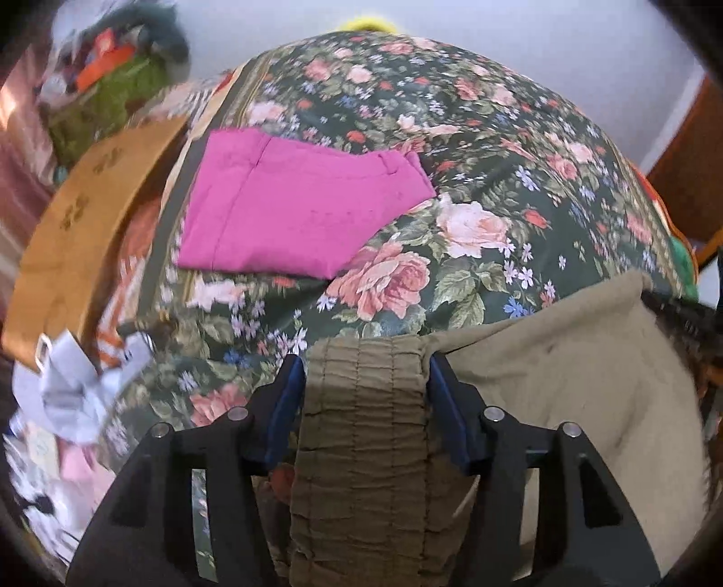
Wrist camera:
Of point [449, 348] and point [163, 146], the lower depth value goes to point [449, 348].
A string stretched from point [228, 198] to point [392, 156] would measure 18.7 cm.
distance from point [449, 348] to point [429, 377] is roughly 2.4 cm
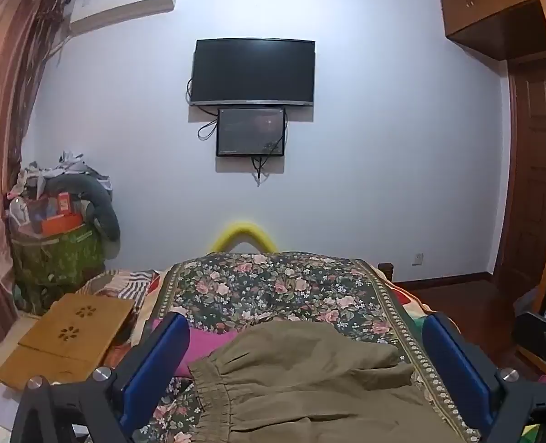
Of point [110, 234] and point [467, 215], the lower depth value goes to point [110, 234].
A string stretched from point [284, 216] to point [467, 215] would measure 148.6 cm.
distance from point [163, 78] to point [525, 134] is roughly 267.8 cm
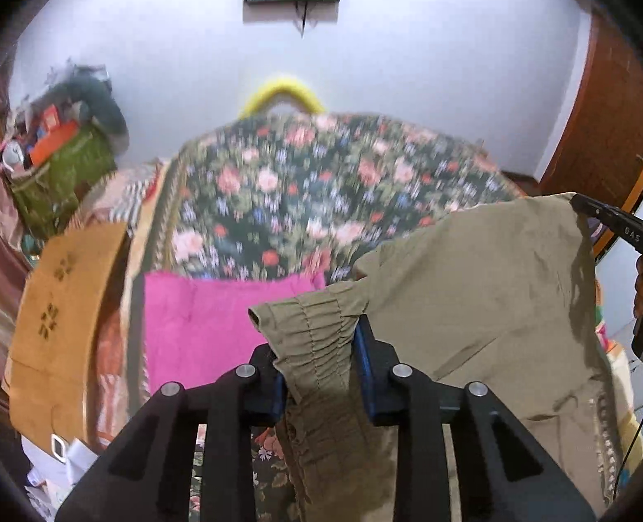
Of point [250, 303] and point [309, 119], the lower depth value goes to point [250, 303].
A string stretched from point [344, 155] to point [321, 92] would measure 83.6 cm.
distance from point [150, 304] to point [329, 214] is roughly 31.1 cm
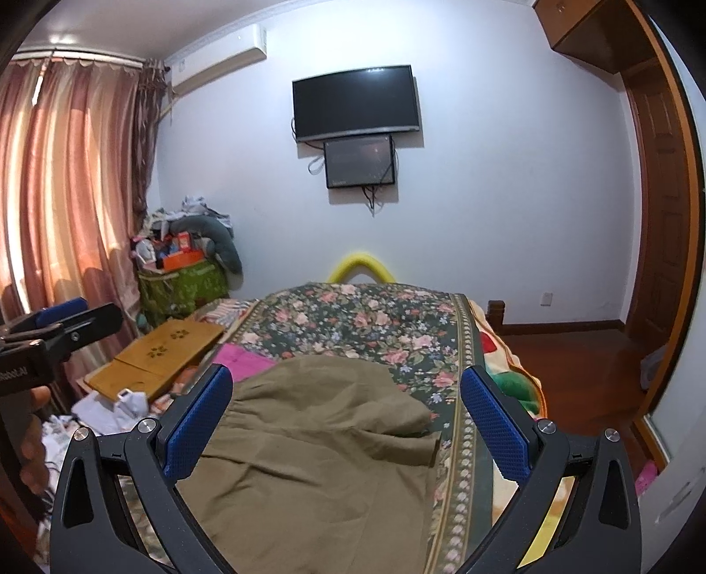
A string stretched from point [332, 467] to point [275, 194] would measure 164.4 cm.
distance from point [345, 334] to point [268, 174] is roughly 129.2 cm
